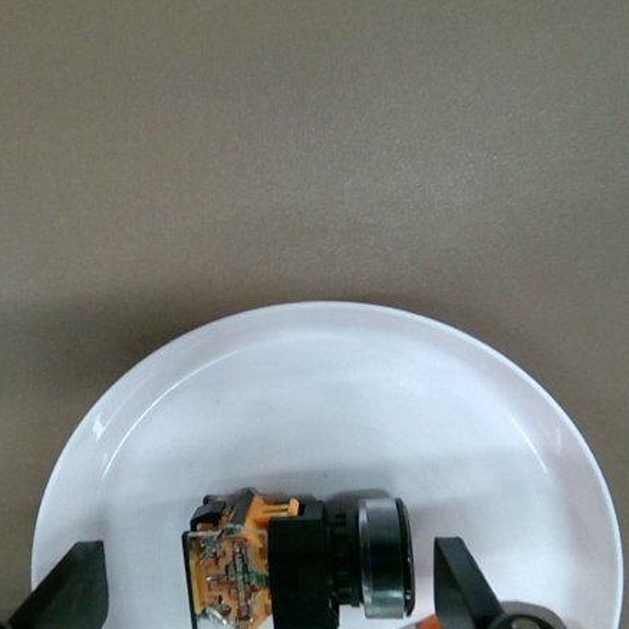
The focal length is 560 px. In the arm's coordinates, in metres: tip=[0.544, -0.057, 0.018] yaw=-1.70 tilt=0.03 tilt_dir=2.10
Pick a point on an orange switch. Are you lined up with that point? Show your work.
Orange switch: at (296, 566)
Going straight down, the gripper lands at: (270, 545)
Error right in the picture ≈ 0.008 m
Error up in the picture ≈ -0.006 m
Picture right, in the arm's axes = (cos(yaw), sin(yaw)) = (cos(-1.70), sin(-1.70)) = (-0.129, -0.992)
Picture up, in the arm's axes = (-sin(yaw), cos(yaw)) = (0.992, -0.129)
Move = error right × picture right + error up × picture up = 0.008 × (-0.129, -0.992) + (-0.006) × (0.992, -0.129) = (-0.007, -0.007) m
New position = tip + move = (0.544, -0.057) + (-0.007, -0.007) = (0.537, -0.064) m
Distance to move = √((-0.007)² + (-0.007)²) = 0.010 m
Lined up (within 0.02 m)? 0.010 < 0.02, so yes
